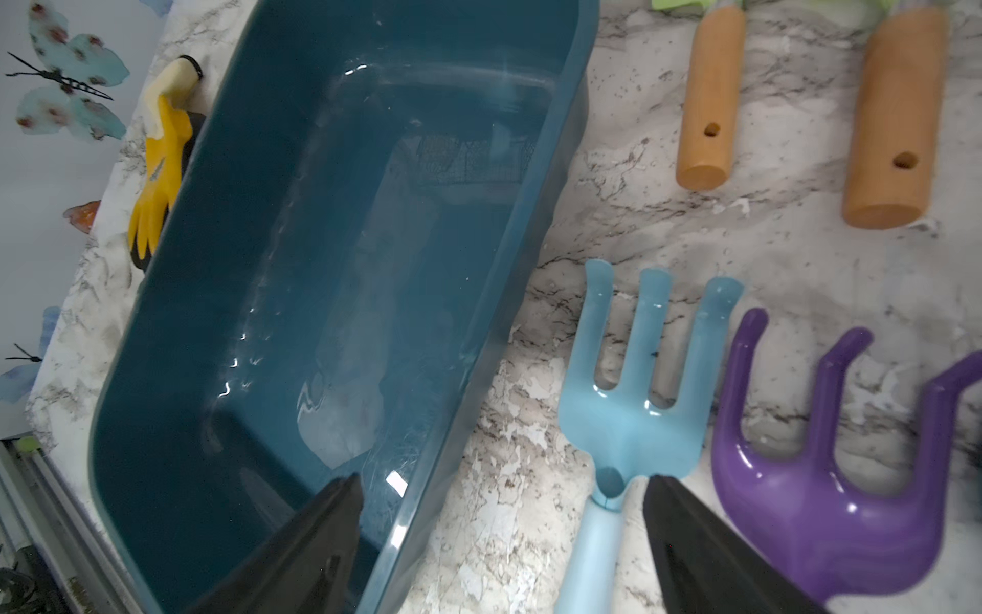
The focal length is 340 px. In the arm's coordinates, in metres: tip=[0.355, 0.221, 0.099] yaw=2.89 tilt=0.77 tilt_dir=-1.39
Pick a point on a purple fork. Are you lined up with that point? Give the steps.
Purple fork: pixel (847, 540)
Where the gripper would land if lowered straight down: (561, 448)
Offset right in the picture ≈ 0.107 m
Offset up in the picture ≈ -0.021 m
Picture right, in the arm's axes = (cos(yaw), sin(yaw)) = (cos(2.89), sin(2.89)) = (-0.969, 0.249)
Picture up, in the arm's axes = (-sin(yaw), cos(yaw)) = (-0.249, -0.969)
Move = offset right × picture right + offset up × picture up = 0.107 × (-0.969, 0.249) + (-0.021) × (-0.249, -0.969) = (-0.098, 0.047) m
Target = tip + move = (0.355, 0.221) + (-0.098, 0.047) = (0.257, 0.268) m
Distance to move = √((-0.098)² + 0.047²) = 0.109 m
Lined up (within 0.02 m)? 0.109 ≥ 0.02, so no
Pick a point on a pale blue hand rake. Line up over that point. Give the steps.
Pale blue hand rake: pixel (639, 440)
Where the gripper would land if lowered straight down: (561, 448)
Offset right in the picture ≈ 0.038 m
Offset up in the picture ≈ 0.008 m
Picture right, in the arm's axes = (cos(yaw), sin(yaw)) = (cos(2.89), sin(2.89)) = (-0.969, 0.249)
Picture up, in the arm's axes = (-sin(yaw), cos(yaw)) = (-0.249, -0.969)
Move = offset right × picture right + offset up × picture up = 0.038 × (-0.969, 0.249) + 0.008 × (-0.249, -0.969) = (-0.039, 0.002) m
Target = tip + move = (0.355, 0.221) + (-0.039, 0.002) = (0.316, 0.223) m
Distance to move = √((-0.039)² + 0.002²) = 0.039 m
Lined up to begin with (within 0.02 m)? 0.039 ≥ 0.02, so no
